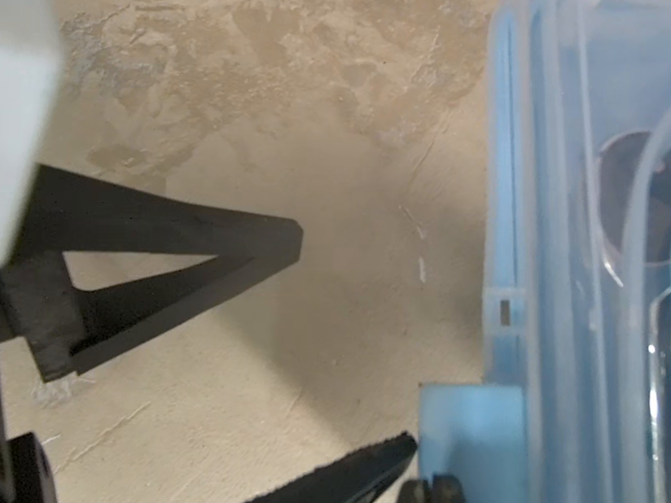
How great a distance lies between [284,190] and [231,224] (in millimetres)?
90

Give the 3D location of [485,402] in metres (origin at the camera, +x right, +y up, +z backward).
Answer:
(0.029, -0.027, -0.104)

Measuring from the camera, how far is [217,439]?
230 mm

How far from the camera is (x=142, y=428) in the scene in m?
0.241

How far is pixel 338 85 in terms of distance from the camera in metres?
0.247

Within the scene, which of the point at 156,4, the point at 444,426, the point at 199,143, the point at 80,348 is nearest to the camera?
the point at 444,426

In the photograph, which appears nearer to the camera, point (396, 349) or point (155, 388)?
point (396, 349)

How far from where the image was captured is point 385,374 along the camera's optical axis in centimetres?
21.4

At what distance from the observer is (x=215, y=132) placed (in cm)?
26.2

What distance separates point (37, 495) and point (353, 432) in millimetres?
104

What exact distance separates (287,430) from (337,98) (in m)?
0.131

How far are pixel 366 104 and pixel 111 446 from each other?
0.166 metres

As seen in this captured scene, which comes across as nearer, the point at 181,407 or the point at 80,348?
the point at 80,348

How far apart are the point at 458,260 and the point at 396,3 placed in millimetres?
118

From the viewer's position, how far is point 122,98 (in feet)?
0.926

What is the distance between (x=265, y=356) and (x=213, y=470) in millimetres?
43

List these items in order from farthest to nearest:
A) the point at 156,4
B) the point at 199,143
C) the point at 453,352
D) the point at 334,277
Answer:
the point at 156,4 → the point at 199,143 → the point at 334,277 → the point at 453,352

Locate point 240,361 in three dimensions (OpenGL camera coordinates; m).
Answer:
(-0.035, -0.040, -0.234)

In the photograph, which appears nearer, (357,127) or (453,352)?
(453,352)

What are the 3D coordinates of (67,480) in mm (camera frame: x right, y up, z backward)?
(-102, -83, -246)

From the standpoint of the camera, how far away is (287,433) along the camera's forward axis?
0.222 metres

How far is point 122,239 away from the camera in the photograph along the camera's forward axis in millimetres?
143

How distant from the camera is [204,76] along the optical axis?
0.270 metres
